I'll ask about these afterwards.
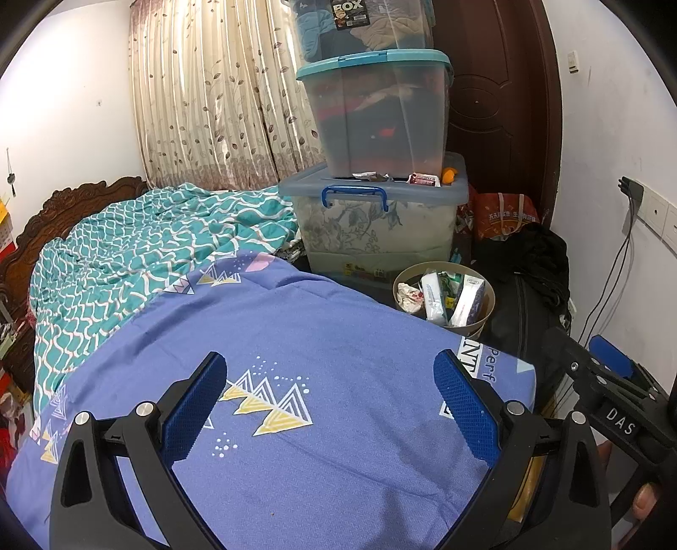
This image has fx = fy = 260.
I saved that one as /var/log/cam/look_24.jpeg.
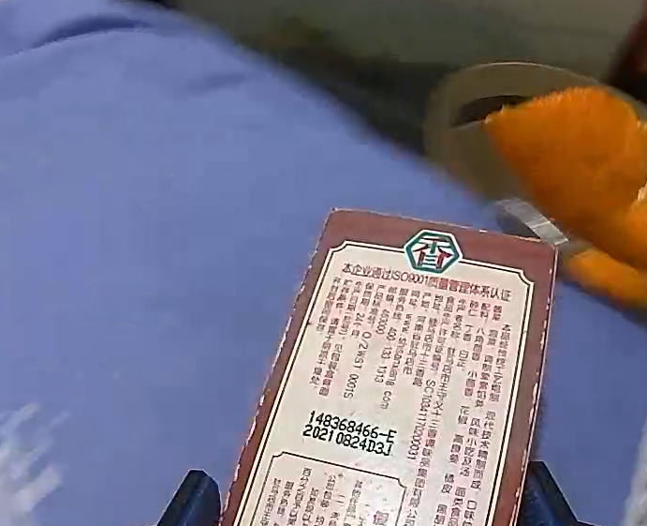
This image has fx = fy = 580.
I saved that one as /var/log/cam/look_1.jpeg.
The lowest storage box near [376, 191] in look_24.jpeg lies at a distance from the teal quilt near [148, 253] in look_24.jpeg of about 92 centimetres.
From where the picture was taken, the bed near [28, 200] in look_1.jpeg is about 21 centimetres away.
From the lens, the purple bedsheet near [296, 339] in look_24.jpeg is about 41 centimetres away.
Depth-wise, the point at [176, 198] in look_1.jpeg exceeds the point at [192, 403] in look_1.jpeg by 5 centimetres.
